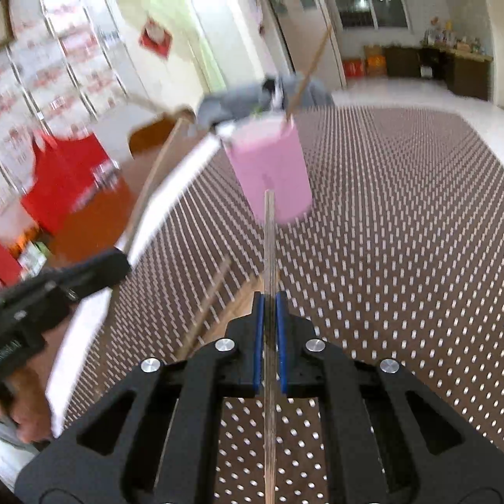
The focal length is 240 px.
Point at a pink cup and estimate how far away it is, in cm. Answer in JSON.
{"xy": [264, 152], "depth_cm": 23.2}
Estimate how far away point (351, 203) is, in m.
0.289
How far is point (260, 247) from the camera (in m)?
0.284
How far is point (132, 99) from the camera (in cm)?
104.2
